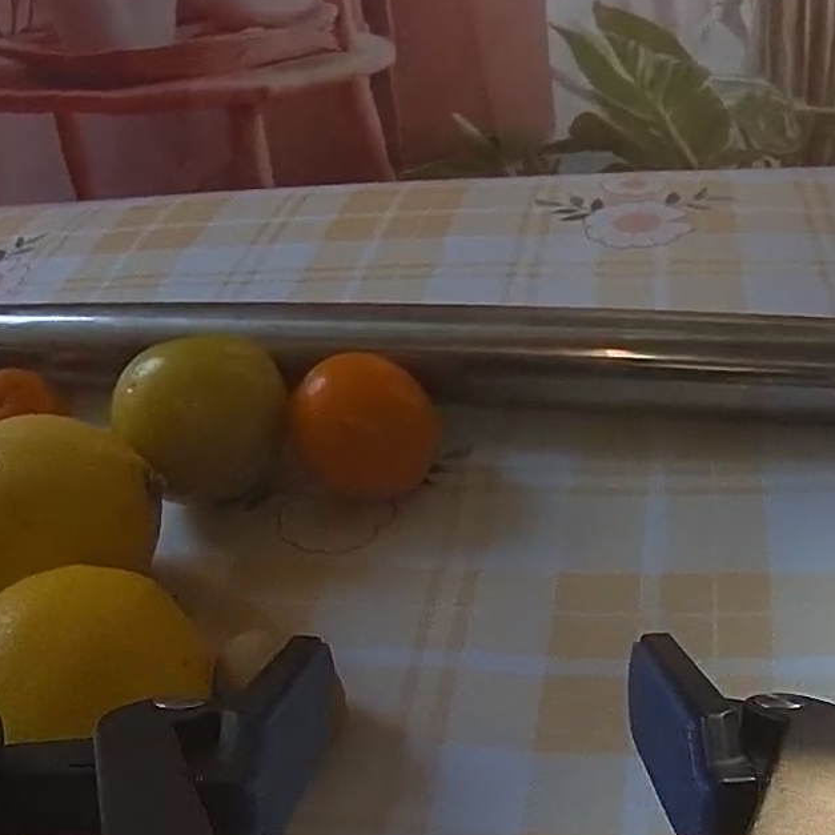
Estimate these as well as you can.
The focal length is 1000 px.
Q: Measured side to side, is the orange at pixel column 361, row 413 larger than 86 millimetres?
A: no
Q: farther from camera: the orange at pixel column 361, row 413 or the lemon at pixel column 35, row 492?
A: the orange
